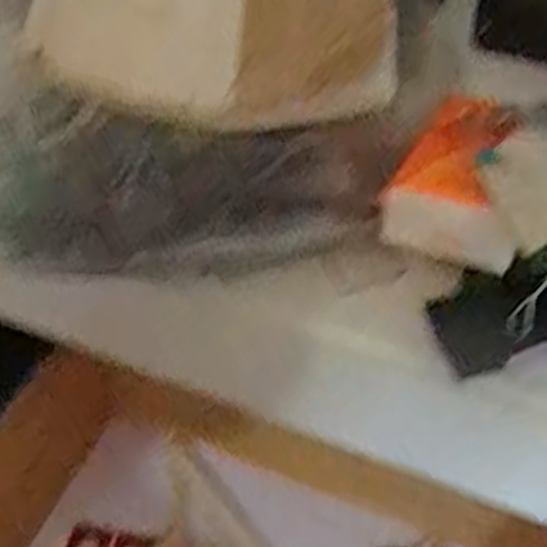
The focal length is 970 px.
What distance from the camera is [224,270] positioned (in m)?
0.41

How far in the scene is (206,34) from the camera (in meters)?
0.37

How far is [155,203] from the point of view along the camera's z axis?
37.2cm

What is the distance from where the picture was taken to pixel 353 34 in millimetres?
355

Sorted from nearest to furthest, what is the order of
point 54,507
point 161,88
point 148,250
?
point 161,88 → point 148,250 → point 54,507

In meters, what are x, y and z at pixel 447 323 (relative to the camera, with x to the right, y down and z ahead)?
(0.069, 0.020, 0.390)

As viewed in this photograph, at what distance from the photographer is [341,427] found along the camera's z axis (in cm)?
44.3

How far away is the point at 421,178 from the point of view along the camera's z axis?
38.8cm

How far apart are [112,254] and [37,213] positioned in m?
0.04

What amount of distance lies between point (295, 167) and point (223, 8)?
72 mm

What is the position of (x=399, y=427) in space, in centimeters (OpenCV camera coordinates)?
(5.6, 7.0, 43.6)

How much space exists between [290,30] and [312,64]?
20mm

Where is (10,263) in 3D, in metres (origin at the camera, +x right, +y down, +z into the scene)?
(-0.109, -0.004, 0.398)

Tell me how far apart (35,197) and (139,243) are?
0.05 metres

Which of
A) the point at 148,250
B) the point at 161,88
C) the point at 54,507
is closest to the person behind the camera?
the point at 161,88

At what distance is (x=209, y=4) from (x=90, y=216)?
9.6 centimetres

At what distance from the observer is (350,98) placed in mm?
348

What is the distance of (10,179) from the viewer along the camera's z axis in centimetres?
39.6

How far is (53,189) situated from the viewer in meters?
0.39

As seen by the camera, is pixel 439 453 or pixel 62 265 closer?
pixel 62 265

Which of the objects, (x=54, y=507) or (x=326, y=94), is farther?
(x=54, y=507)

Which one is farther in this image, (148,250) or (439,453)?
(439,453)

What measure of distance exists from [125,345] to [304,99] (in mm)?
263
